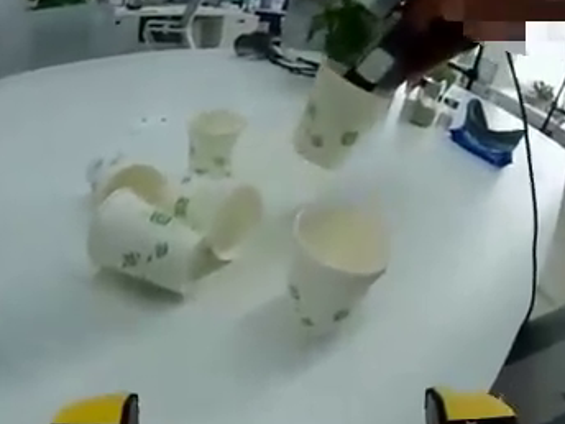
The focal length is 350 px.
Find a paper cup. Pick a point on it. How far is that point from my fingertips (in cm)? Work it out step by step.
Where the fingertips would meet: at (272, 368), depth ≈ 12.4 cm
Paper cup: at (332, 288), depth ≈ 22.6 cm
Ahead = object depth - fingertip depth = 22.6 - 12.4 = 10.2 cm
Right of the fingertips ≈ 3.8 cm
Down from the fingertips ≈ -1.5 cm
Distance = √(ahead² + right² + down²) = √(10.2² + 3.8² + (-1.5)²) = 11.0 cm
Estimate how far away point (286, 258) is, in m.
0.346
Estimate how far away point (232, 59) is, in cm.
97.5
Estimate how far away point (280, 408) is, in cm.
22.6
